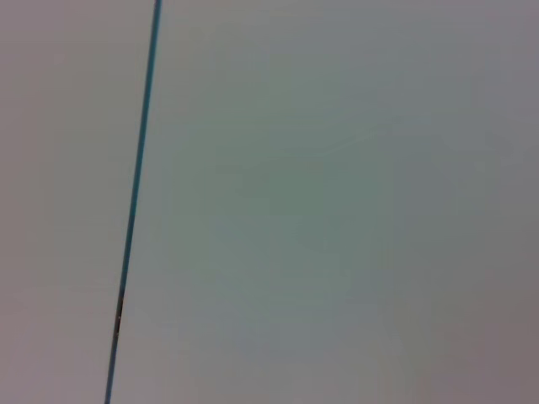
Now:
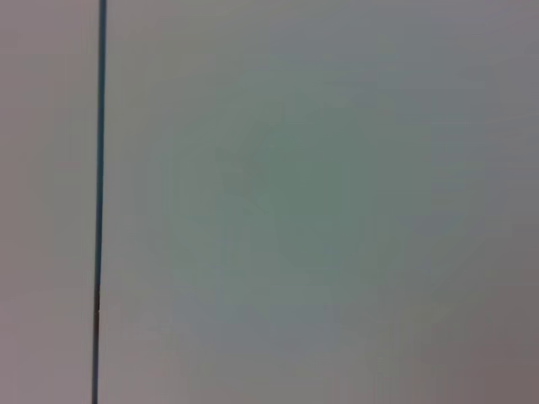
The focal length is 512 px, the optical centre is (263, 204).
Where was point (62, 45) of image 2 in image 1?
[112, 65]
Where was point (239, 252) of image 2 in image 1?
[259, 273]
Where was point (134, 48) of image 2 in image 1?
[178, 73]
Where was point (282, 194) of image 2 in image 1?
[305, 219]
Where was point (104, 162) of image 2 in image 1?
[139, 177]
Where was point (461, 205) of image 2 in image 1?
[475, 244]
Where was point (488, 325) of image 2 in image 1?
[493, 363]
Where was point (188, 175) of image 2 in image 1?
[217, 195]
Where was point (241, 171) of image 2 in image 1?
[267, 195]
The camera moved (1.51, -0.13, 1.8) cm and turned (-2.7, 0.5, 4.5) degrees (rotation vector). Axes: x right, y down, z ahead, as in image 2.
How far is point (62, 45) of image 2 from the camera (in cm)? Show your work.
Same point in image 1: (112, 65)
Lens distortion: small
Corrected for the turn = (112, 65) rotated by (2.7, -0.5, -4.5) degrees = (93, 51)
Disparity in x = 93 - 62 = 31 px
Pixels from centre = 93 - 263 = -170 px
Depth = (focal length * move right - pixels from centre * move ahead) / disparity = (512 * 1.51 - (-170) * 1.8) / 31 = (773.12 - (-306)) / 31 = 1079.12 / 31 = 34.8 cm
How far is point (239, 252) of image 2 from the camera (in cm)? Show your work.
Same point in image 1: (259, 273)
Lens distortion: small
Corrected for the turn = (259, 273) rotated by (2.7, -0.5, -4.5) degrees = (259, 249)
Disparity in x = 259 - 239 = 20 px
Pixels from centre = 259 - 263 = -4 px
Depth = (focal length * move right - pixels from centre * move ahead) / disparity = (512 * 1.51 - (-4) * 1.8) / 20 = (773.12 - (-7.2)) / 20 = 780.32 / 20 = 39.0 cm
